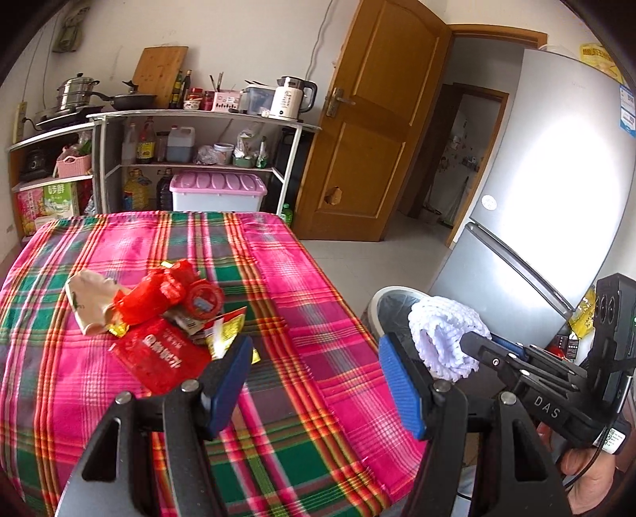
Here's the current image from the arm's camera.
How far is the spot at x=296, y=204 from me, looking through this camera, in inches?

Around 56.5 in.

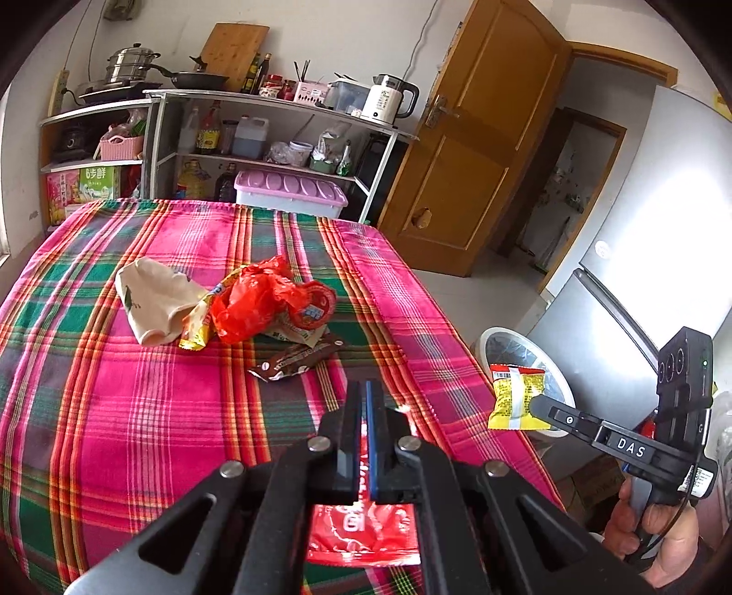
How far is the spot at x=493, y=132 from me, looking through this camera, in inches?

Around 45.8 in.

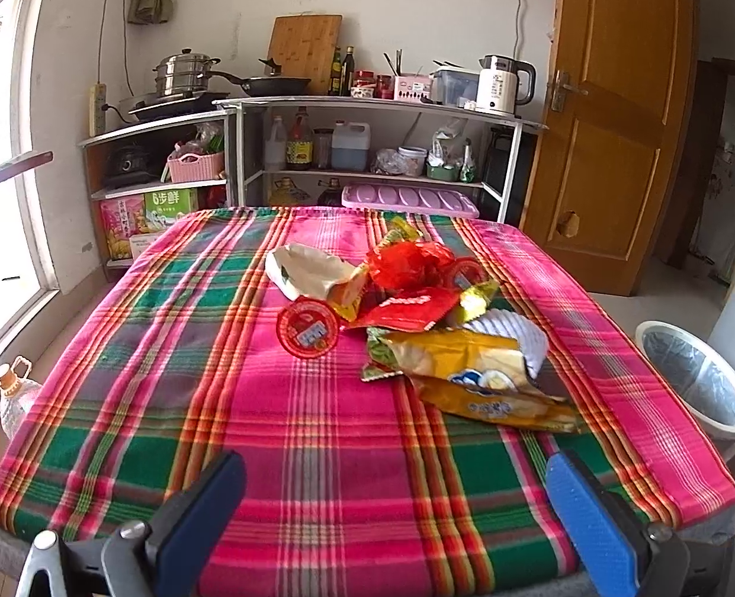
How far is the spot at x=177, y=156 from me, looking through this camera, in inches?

Around 47.0 in.

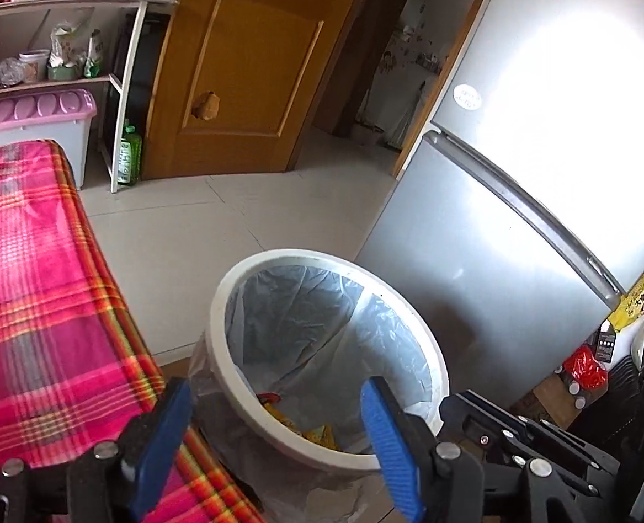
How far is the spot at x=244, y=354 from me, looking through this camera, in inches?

Around 15.7 in.

